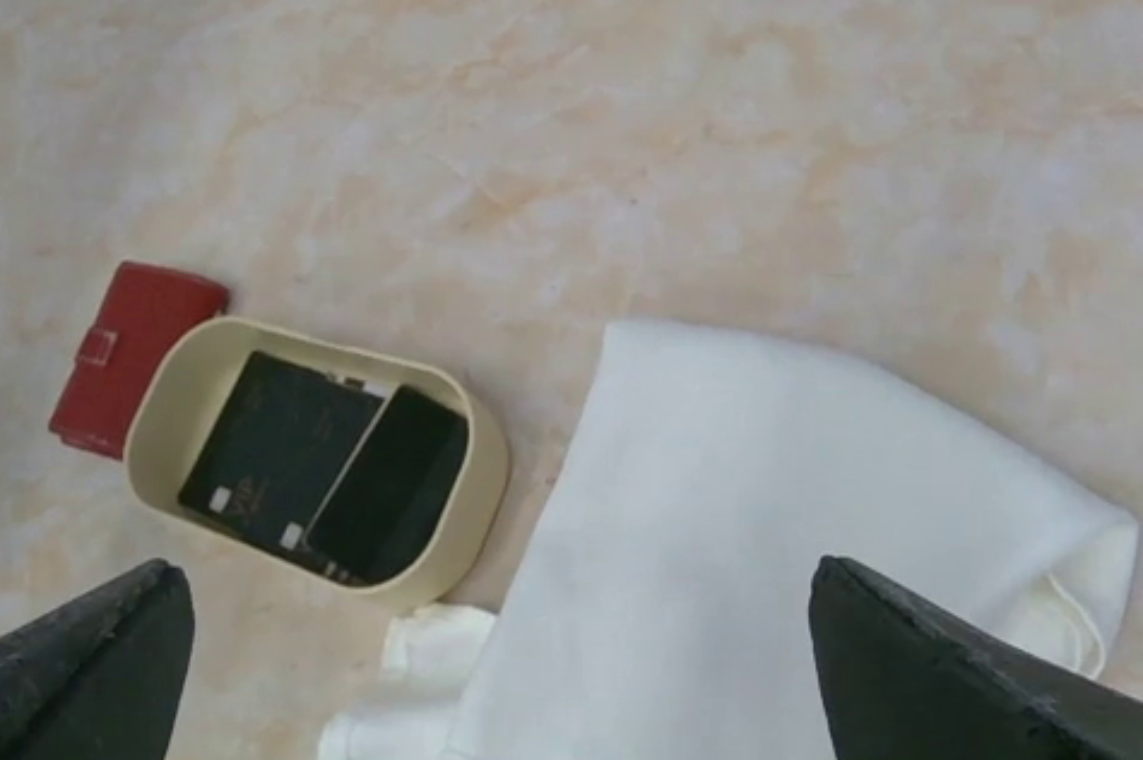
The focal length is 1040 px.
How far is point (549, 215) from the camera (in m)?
0.500
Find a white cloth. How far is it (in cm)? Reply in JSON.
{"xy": [764, 458], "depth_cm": 38.5}
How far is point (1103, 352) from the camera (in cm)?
37.5
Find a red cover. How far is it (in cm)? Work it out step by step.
Location: (162, 301)
Edge pixels: (90, 450), (180, 272)
Size in pixels = sqrt((180 - 90)**2 + (450 - 272)**2) = 199 px
Real size ~ 10.6 cm
Distance from the camera = focal length * real size / size in pixels = 1040 * 10.6 / 199 = 55.4 cm
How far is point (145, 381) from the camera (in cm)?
54.4
